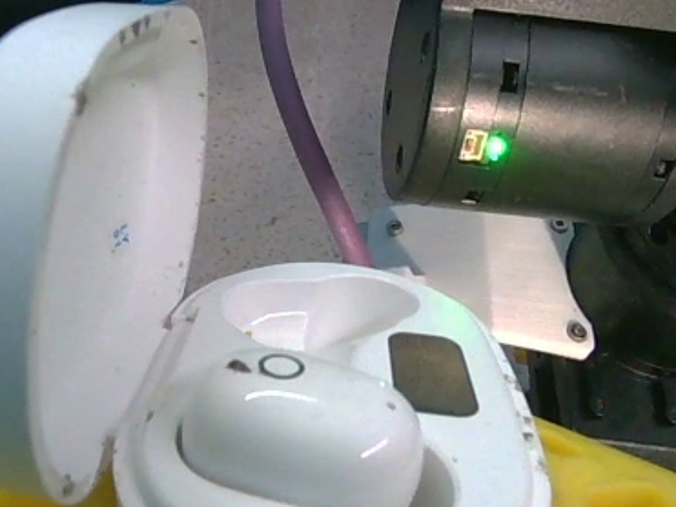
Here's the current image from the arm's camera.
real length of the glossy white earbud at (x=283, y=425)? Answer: 2.0 cm.
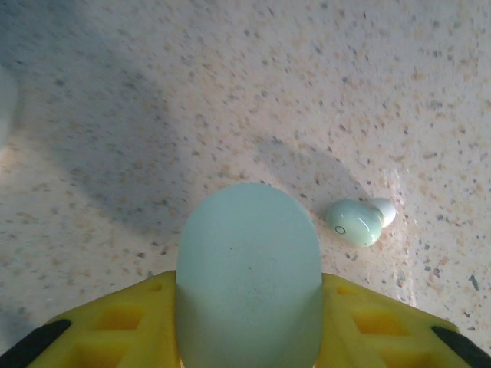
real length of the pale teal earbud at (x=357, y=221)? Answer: 2.5 cm.
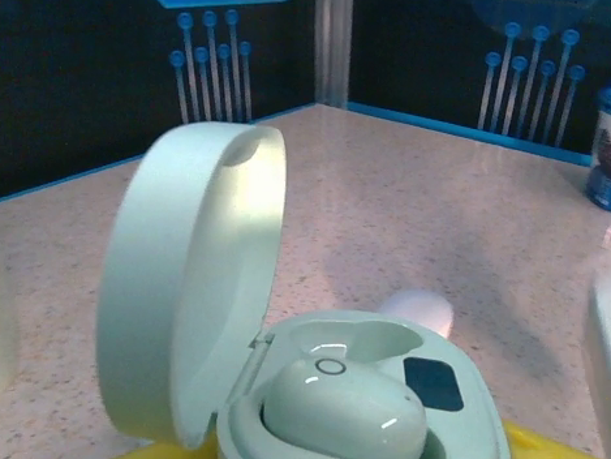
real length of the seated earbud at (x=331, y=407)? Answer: 2.0 cm.
